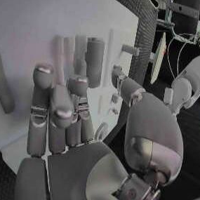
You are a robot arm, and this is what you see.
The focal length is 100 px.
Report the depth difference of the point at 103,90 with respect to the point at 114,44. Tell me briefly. Approximately 4.4 cm.
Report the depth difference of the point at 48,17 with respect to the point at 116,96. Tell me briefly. Approximately -18.9 cm.
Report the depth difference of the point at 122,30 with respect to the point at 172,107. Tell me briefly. Approximately -10.5 cm.
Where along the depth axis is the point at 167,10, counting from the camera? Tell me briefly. Close to 69.2 cm.
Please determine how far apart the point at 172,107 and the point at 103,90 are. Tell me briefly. About 28.3 cm apart.
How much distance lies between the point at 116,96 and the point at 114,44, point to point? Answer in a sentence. That's roughly 12.0 cm.
